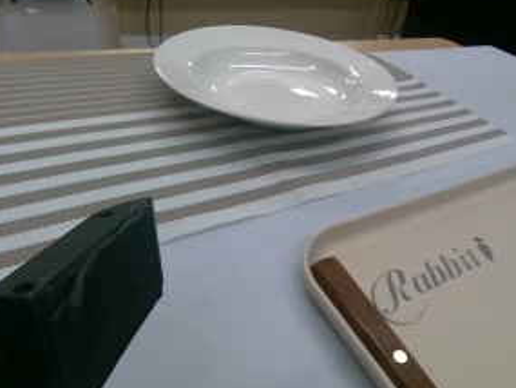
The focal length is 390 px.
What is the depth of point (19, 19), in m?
2.189
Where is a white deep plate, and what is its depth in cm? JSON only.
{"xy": [276, 77], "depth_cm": 39.6}
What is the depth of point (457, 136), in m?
0.380
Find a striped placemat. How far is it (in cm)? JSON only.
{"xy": [67, 135], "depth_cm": 27.6}
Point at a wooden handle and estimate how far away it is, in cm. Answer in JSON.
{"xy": [377, 336], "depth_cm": 17.4}
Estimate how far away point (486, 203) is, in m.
0.290
